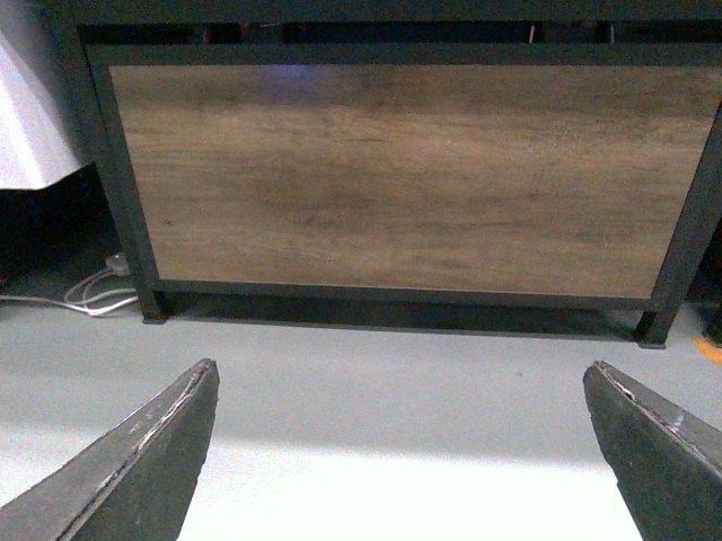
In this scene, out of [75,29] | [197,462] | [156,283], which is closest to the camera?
[197,462]

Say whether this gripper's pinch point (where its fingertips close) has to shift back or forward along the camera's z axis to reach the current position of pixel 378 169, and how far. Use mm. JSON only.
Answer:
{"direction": "forward", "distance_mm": 618}

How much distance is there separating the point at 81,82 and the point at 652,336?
1.086 meters

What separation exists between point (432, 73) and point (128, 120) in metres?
0.480

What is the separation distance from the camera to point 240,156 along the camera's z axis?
723mm

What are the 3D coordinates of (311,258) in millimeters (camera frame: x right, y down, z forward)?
(-90, -31, 815)

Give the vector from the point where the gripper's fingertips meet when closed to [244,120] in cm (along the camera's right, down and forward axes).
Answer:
(-18.9, -26.4, 59.2)

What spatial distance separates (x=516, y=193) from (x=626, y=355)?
0.399 meters

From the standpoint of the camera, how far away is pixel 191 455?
0.086 m

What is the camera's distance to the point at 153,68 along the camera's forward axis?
0.665 metres

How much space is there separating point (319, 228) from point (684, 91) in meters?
0.579

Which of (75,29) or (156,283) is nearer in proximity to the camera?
(75,29)

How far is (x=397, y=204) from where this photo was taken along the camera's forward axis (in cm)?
74.8

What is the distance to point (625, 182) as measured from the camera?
0.701 m

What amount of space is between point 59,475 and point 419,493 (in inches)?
24.89

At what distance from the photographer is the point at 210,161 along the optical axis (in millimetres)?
732

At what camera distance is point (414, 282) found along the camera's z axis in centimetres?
82.4

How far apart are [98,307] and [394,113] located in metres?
0.779

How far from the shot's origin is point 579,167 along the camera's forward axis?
69.3cm

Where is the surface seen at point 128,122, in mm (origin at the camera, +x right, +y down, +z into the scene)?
(-372, -245, 710)

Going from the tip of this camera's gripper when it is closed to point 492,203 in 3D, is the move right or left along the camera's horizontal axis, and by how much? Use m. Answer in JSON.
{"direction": "right", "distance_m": 0.206}

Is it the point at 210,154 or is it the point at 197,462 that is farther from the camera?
the point at 210,154

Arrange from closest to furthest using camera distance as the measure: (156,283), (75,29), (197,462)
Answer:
1. (197,462)
2. (75,29)
3. (156,283)

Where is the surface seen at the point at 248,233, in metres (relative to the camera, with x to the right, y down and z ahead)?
(-0.200, -0.075, 0.798)

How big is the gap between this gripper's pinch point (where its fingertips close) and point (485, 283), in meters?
0.746

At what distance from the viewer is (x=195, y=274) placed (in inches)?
33.67
